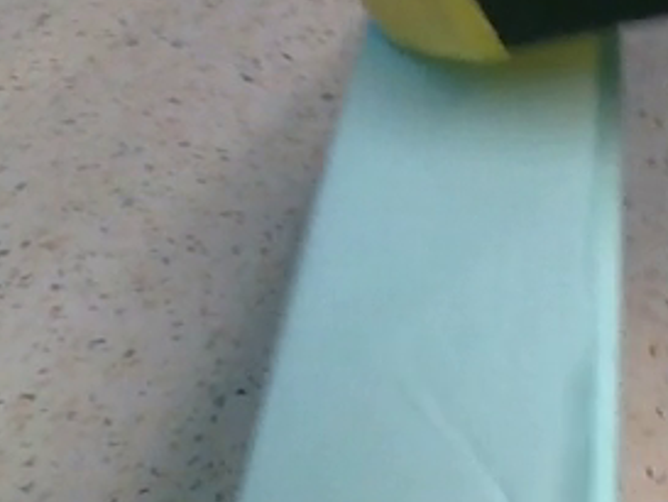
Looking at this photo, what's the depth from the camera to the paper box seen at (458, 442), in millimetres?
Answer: approximately 105mm
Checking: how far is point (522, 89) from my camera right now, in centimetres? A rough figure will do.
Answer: approximately 13cm
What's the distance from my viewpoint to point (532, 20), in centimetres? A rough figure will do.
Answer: approximately 12cm
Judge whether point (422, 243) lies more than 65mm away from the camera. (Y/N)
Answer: Y
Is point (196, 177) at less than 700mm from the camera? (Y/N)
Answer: Y
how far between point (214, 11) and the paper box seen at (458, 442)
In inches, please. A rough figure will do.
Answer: approximately 11in
